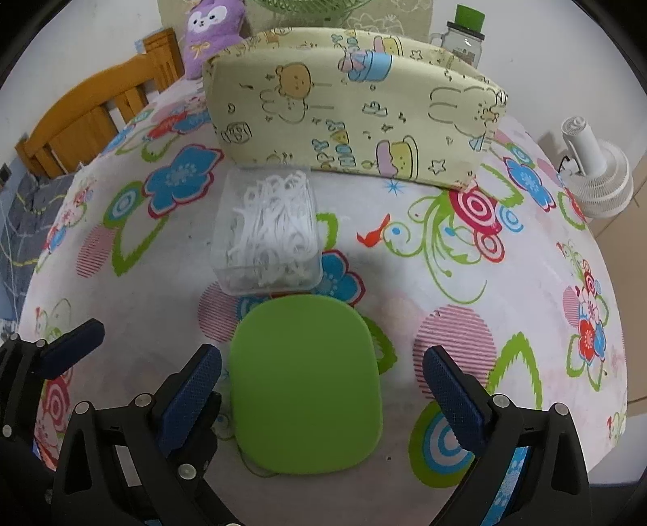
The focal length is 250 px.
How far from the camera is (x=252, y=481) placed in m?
0.092

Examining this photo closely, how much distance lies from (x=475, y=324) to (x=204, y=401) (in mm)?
151

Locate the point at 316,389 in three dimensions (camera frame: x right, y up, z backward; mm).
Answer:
(-2, -52, -108)

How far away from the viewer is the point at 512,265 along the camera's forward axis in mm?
148

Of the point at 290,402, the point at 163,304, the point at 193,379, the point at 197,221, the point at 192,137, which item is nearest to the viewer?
the point at 193,379

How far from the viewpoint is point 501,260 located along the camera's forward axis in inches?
5.90

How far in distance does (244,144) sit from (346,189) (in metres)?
0.083

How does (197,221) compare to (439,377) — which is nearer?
(439,377)

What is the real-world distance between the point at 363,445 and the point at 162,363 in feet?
0.387

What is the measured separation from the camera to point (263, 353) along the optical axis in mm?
117

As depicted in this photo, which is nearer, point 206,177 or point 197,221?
point 197,221

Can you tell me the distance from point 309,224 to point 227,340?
0.078 m

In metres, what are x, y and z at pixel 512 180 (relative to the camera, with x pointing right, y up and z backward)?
(0.205, 0.104, -0.195)

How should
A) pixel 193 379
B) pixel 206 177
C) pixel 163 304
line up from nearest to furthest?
pixel 193 379, pixel 163 304, pixel 206 177

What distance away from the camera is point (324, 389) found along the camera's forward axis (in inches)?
4.25

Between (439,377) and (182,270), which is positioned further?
(182,270)

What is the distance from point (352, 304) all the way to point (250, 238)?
68 mm

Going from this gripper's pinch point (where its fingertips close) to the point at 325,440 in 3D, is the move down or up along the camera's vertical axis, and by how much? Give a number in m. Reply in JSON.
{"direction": "down", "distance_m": 0.038}

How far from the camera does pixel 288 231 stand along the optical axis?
13.2cm

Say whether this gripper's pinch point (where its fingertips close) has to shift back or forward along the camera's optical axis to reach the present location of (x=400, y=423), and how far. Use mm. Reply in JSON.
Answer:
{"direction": "back", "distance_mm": 23}

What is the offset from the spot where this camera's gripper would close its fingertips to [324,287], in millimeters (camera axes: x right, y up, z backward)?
(0, 31, -11)

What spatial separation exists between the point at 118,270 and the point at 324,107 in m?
0.186

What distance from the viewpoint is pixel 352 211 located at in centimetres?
16.5

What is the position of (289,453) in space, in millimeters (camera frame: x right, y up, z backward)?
(-15, -82, -94)

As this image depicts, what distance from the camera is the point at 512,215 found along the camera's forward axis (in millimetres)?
171

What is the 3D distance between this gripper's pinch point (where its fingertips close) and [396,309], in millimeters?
45

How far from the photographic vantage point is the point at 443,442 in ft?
0.328
